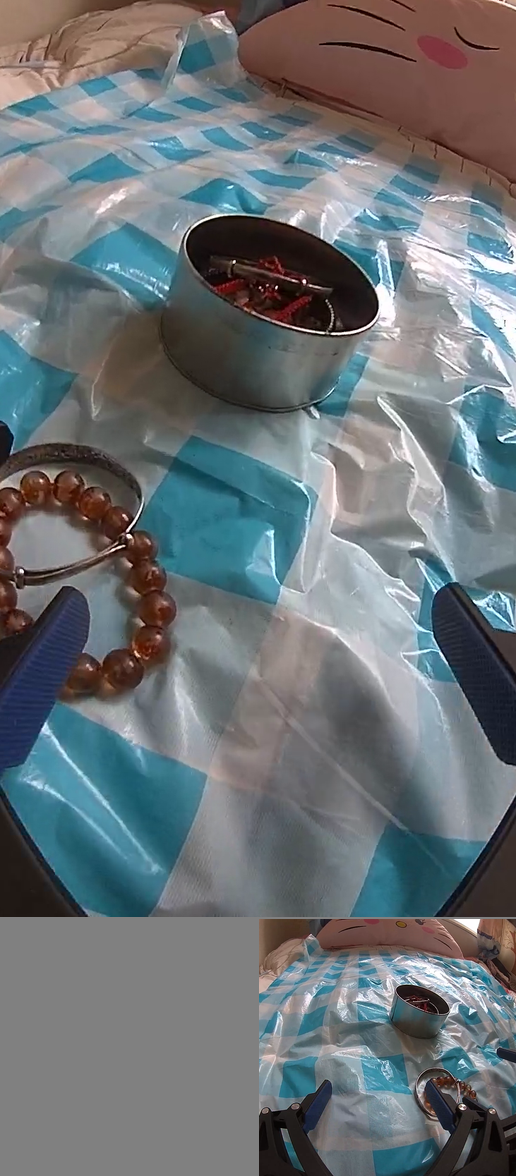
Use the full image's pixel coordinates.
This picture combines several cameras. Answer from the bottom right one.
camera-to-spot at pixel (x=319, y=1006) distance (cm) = 19
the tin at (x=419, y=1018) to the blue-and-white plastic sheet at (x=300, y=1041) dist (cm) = 18
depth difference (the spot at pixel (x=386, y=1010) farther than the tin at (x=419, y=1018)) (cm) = 4
